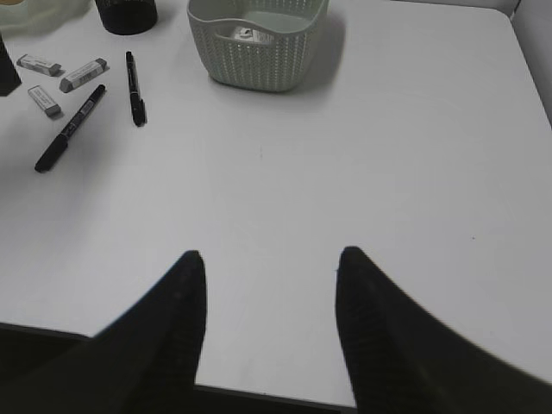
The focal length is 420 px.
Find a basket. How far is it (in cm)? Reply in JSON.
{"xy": [260, 47], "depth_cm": 45.9}
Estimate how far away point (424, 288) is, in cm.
35.8
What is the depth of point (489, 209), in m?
0.41
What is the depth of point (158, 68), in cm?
54.3
